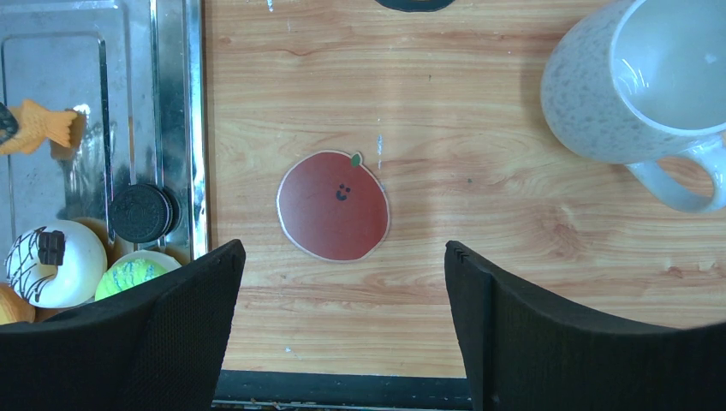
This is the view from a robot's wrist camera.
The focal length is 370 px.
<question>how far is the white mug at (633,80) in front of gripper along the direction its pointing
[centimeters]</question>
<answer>14.3 centimeters or so.</answer>
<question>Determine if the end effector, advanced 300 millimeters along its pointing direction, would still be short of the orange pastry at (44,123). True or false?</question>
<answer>false</answer>
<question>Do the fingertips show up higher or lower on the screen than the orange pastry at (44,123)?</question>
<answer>The fingertips are lower in the picture.</answer>
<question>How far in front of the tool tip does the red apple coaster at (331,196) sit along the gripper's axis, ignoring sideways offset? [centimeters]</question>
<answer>Roughly 10.4 centimeters ahead of the tips.</answer>
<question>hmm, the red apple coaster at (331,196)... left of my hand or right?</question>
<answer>That's left.</answer>
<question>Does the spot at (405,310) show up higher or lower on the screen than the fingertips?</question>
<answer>The spot at (405,310) is lower in the photo.</answer>
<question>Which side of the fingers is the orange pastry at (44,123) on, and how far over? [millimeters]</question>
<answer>Close to 251 millimeters to the left.</answer>
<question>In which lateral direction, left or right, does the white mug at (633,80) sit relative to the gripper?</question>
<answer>Hmm, right.</answer>
